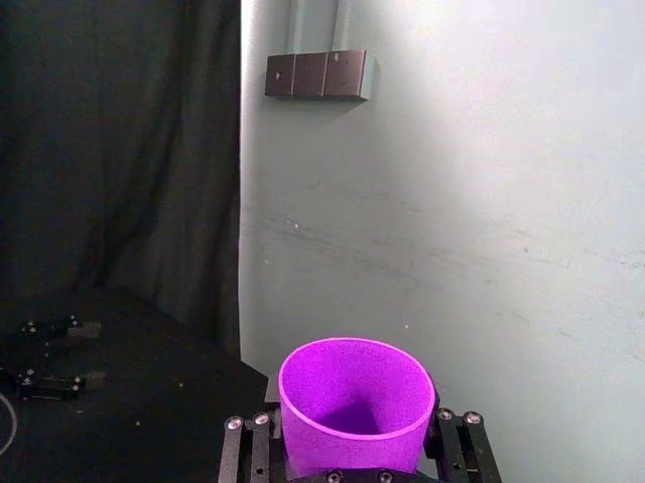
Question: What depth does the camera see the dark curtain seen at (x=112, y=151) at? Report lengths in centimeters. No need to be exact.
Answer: roughly 84 centimeters

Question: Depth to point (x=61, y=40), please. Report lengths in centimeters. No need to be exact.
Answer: roughly 73 centimeters

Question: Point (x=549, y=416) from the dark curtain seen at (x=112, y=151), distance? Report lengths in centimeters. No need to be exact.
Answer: roughly 97 centimeters

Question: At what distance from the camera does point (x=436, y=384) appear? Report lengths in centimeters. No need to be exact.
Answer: roughly 78 centimeters

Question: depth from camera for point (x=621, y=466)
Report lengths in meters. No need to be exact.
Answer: roughly 0.61 meters

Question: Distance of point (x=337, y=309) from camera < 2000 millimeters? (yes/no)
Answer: yes

